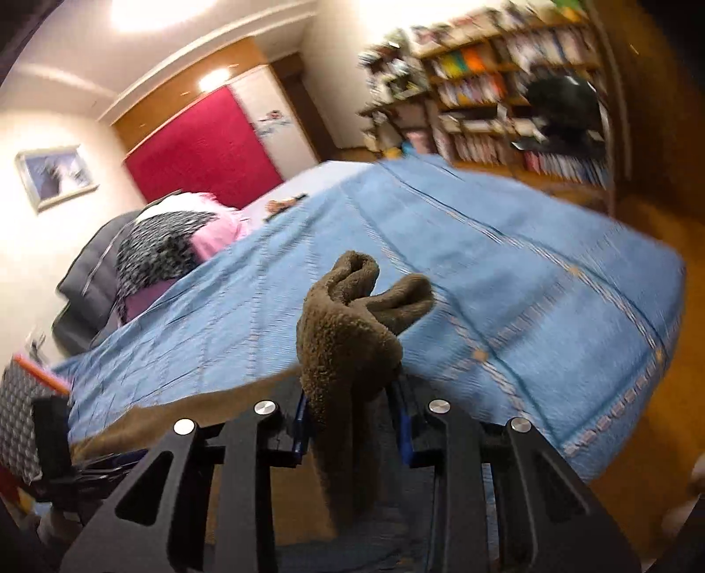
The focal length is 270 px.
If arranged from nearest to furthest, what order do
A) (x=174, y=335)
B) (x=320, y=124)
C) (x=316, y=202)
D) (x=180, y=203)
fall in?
(x=174, y=335)
(x=316, y=202)
(x=180, y=203)
(x=320, y=124)

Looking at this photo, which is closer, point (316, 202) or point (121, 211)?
point (316, 202)

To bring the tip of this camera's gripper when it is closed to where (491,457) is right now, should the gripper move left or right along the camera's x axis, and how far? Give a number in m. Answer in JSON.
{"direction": "right", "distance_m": 0.039}

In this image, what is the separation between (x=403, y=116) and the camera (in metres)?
2.915

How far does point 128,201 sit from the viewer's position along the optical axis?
2.407 m

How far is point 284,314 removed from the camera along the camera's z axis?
0.431m

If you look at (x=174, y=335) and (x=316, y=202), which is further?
(x=316, y=202)

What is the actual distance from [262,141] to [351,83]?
1640mm

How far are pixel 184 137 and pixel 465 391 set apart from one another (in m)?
3.919

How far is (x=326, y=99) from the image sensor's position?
4.355 metres

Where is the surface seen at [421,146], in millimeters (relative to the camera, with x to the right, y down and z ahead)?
(788, -1555, 2586)

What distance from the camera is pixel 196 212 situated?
4.851ft

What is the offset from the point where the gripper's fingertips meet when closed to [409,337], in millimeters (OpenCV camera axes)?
(59, 12, 135)

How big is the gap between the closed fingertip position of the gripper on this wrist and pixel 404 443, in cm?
6.4

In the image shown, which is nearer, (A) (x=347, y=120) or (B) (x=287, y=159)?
(B) (x=287, y=159)

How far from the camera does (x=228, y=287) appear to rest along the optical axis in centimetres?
62.5

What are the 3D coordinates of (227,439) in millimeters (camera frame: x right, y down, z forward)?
(-34, 42, 62)

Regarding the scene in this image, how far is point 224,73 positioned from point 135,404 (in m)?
4.269

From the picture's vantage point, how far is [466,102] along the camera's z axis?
5.761 feet

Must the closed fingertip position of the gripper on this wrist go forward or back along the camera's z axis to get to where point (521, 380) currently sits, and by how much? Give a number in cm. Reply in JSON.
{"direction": "forward", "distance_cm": 4.8}

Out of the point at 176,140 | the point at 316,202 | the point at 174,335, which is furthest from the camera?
the point at 176,140

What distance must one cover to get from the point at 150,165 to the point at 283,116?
2.037 m

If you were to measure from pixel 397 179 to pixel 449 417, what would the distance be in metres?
0.669

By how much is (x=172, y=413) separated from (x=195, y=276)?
0.530 m

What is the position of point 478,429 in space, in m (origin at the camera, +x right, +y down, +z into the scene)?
(0.036, 0.039, 0.063)

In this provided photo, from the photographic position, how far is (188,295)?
68.8 centimetres

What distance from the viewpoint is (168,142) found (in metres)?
2.601
